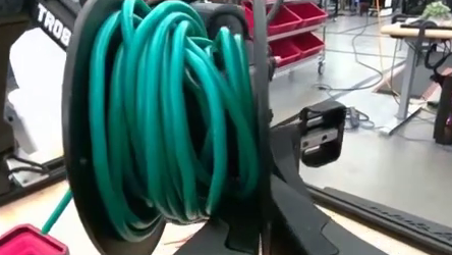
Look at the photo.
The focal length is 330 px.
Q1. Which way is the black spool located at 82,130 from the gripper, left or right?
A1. left

